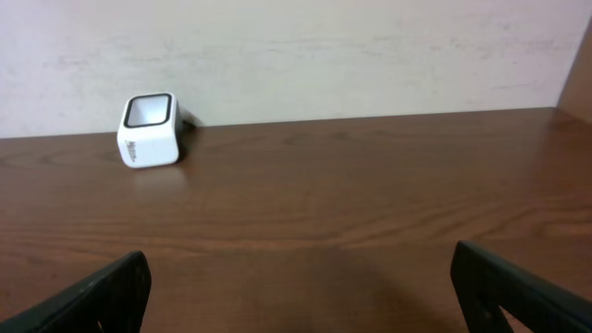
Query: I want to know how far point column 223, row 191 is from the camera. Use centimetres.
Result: Approx. 41.8 centimetres.
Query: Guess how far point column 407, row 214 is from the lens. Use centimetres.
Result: Approx. 35.7 centimetres.
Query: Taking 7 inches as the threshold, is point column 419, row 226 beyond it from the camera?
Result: Yes.
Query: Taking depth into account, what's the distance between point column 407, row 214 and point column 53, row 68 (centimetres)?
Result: Approx. 65.6 centimetres.
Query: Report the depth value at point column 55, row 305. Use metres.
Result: Approx. 0.063 metres.
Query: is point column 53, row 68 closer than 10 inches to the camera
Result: No.
